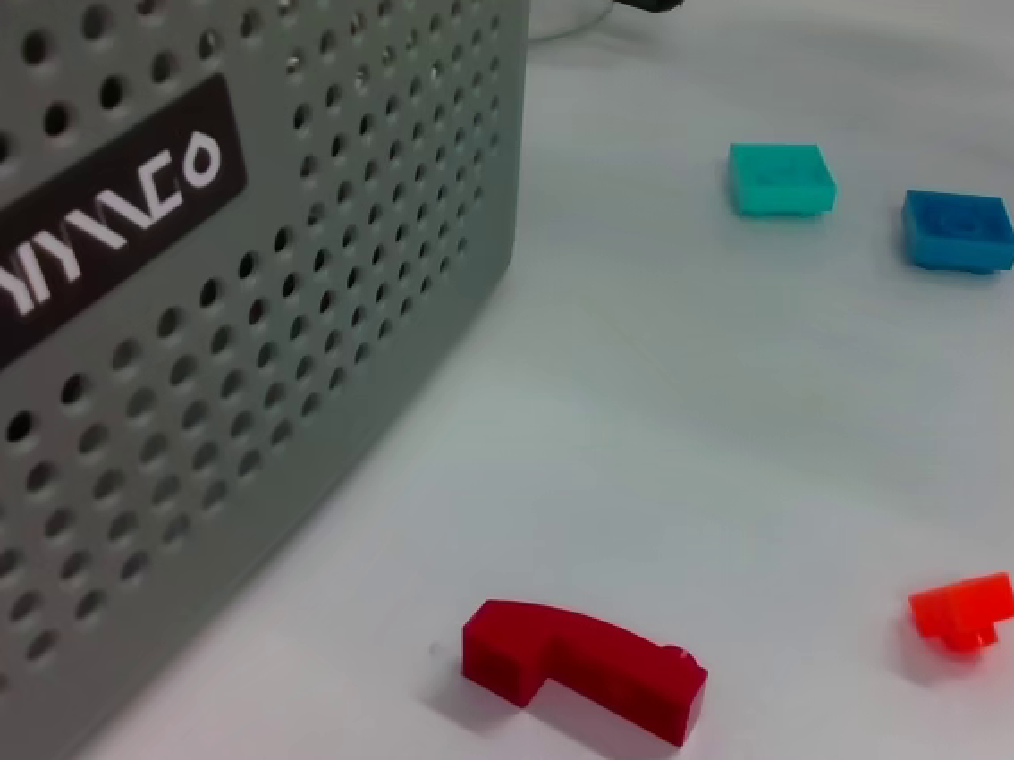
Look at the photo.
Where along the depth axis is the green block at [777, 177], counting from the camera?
0.376 m
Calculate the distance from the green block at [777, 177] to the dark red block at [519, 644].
0.218 m
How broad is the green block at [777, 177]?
0.034 m
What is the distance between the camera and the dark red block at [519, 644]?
0.219 m
